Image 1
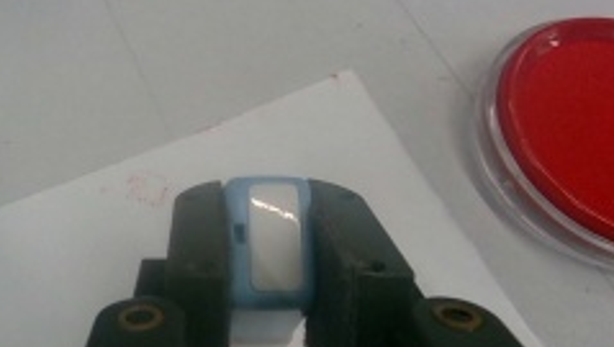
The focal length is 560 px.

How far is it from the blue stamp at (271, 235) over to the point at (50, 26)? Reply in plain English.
The estimated distance from the point at (50, 26) to the blue stamp at (271, 235) is 12.1 cm.
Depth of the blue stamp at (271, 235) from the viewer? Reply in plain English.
The distance between the camera and the blue stamp at (271, 235) comes out to 9.1 cm.
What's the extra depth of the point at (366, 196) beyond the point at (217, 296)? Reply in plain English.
How much farther the point at (366, 196) is than the point at (217, 296) from the camera: 8.7 cm.
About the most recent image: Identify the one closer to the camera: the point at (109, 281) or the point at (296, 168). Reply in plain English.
When the point at (109, 281) and the point at (296, 168) are compared by distance to the camera, the closer is the point at (109, 281).
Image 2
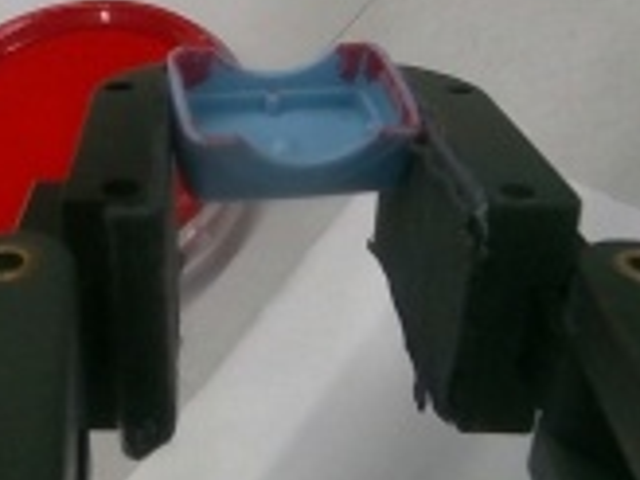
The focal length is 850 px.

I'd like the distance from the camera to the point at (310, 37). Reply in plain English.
The point at (310, 37) lies at roughly 20.1 cm from the camera.
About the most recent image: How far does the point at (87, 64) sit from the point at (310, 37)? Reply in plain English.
The vector from the point at (310, 37) to the point at (87, 64) has a length of 5.3 cm.
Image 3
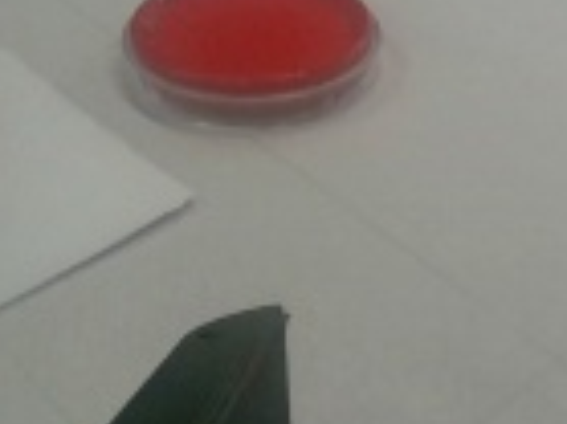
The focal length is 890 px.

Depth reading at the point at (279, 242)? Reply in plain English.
The point at (279, 242) is at a depth of 23.8 cm.
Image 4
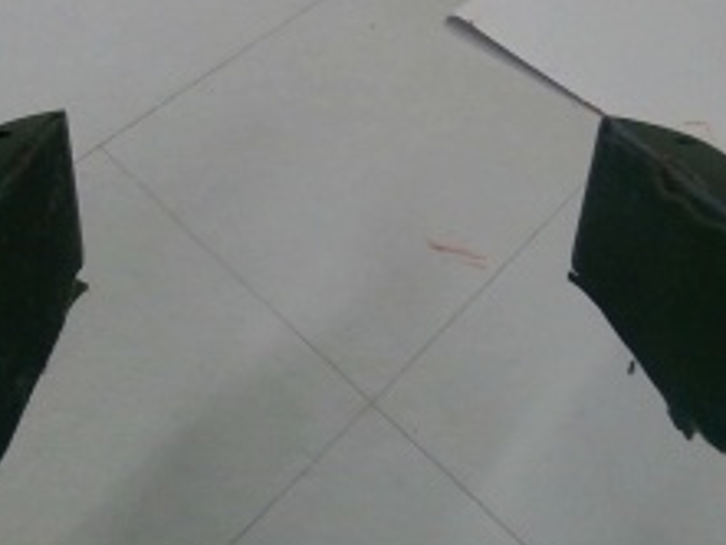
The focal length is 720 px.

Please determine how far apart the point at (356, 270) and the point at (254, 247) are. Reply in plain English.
From the point at (356, 270) to the point at (254, 247) it is 2.4 cm.
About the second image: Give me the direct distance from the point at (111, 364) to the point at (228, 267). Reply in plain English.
The distance separating the point at (111, 364) and the point at (228, 267) is roughly 9.5 cm.
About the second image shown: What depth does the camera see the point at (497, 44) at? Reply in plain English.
The distance between the camera and the point at (497, 44) comes out to 19.5 cm.
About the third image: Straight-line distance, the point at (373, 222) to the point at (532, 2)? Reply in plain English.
The estimated distance from the point at (532, 2) to the point at (373, 222) is 14.3 cm.
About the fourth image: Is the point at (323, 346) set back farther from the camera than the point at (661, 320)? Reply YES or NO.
YES
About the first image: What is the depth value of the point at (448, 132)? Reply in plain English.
Seen from the camera, the point at (448, 132) lies at a depth of 17.8 cm.
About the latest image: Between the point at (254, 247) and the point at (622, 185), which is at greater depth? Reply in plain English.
Of the point at (254, 247) and the point at (622, 185), the one with the larger depth is the point at (254, 247).
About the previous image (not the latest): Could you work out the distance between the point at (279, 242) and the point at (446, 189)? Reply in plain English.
The Euclidean distance from the point at (279, 242) to the point at (446, 189) measures 5.1 cm.
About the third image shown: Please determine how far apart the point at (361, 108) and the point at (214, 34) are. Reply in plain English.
Taking depth into account, the point at (361, 108) and the point at (214, 34) are 5.2 cm apart.
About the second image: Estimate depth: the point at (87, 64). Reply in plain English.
The point at (87, 64) appears at a camera distance of 18.5 cm.
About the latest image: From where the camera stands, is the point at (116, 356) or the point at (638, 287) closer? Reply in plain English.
When the point at (116, 356) and the point at (638, 287) are compared by distance to the camera, the closer is the point at (638, 287).
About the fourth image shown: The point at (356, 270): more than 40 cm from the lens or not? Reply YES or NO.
NO
